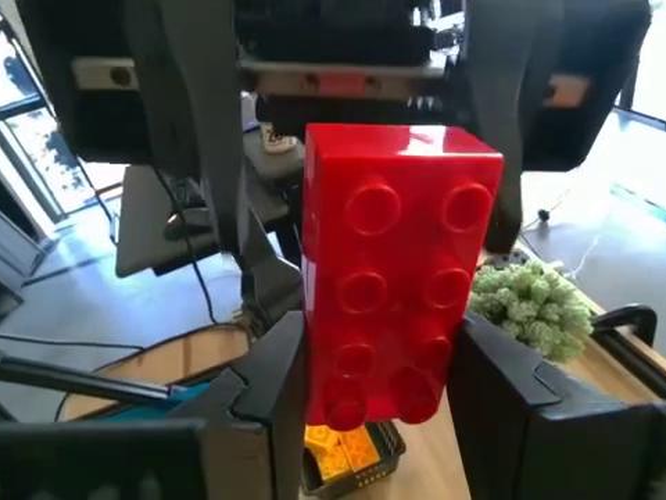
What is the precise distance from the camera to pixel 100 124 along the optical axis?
15.3 centimetres

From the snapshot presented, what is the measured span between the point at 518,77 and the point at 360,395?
9.3 centimetres

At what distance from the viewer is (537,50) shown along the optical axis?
130 millimetres

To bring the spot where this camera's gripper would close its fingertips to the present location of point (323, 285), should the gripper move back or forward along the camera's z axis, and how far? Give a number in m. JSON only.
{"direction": "back", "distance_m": 0.029}

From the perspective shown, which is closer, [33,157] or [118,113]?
[118,113]

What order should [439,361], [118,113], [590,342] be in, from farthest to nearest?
[590,342]
[118,113]
[439,361]

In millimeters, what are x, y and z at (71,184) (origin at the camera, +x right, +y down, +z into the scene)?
(-2006, -506, 3424)

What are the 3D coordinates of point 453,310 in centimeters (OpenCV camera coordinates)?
(2.3, 1.2, 8.6)

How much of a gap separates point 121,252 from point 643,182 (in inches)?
96.74

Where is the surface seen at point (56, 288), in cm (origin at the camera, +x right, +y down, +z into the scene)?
(-167.3, 23.1, 269.6)

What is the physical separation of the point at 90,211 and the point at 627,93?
3998 mm

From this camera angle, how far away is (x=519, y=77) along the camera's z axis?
12.2cm

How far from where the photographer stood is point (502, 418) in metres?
0.069

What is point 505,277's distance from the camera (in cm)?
50.2

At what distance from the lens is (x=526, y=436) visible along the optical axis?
6.2cm

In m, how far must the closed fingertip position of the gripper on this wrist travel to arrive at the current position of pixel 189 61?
0.080

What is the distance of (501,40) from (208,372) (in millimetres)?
627

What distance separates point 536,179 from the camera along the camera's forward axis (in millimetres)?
2538

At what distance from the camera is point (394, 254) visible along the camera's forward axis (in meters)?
0.078

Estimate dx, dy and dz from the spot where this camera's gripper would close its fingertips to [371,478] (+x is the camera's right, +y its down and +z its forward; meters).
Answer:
(0.031, 0.226, 0.372)

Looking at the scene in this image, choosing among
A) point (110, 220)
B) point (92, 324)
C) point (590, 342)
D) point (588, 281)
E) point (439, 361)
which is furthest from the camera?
point (110, 220)

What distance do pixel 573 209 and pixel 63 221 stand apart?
351.1 centimetres

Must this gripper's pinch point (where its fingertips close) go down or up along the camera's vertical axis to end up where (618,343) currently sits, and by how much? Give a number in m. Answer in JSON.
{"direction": "down", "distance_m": 0.096}

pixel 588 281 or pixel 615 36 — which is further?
pixel 588 281

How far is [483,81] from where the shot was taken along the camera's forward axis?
0.121 metres

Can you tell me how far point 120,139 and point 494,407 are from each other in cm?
14.6
